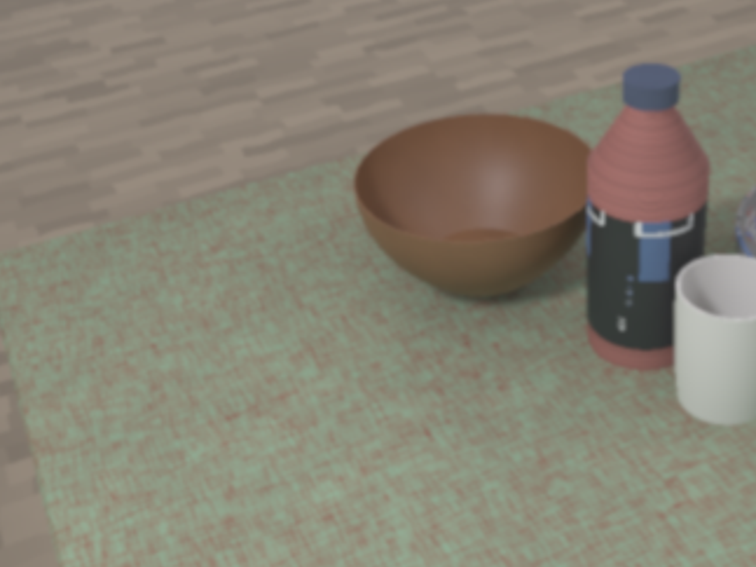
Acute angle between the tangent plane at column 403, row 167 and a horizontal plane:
70 deg
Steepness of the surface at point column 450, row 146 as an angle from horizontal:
73 deg
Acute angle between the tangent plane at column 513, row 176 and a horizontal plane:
56 deg
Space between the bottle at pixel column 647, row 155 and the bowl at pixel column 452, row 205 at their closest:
10 millimetres
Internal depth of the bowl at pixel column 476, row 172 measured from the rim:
66 millimetres
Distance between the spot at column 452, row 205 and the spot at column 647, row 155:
215 millimetres
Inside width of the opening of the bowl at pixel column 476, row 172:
151 millimetres
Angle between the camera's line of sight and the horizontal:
36 deg
